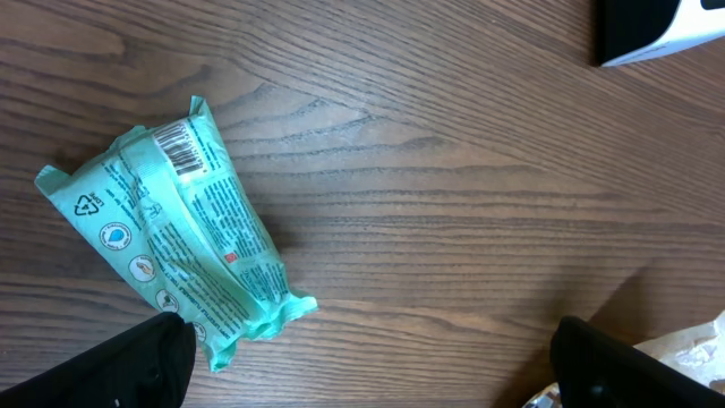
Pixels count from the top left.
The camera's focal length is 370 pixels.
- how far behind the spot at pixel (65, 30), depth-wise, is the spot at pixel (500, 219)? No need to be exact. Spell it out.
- eleven centimetres
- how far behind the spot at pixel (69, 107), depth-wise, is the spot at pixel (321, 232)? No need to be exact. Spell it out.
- six centimetres
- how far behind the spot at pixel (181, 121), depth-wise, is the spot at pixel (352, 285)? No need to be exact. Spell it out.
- seven centimetres
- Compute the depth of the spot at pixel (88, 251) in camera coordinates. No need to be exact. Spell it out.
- nineteen centimetres
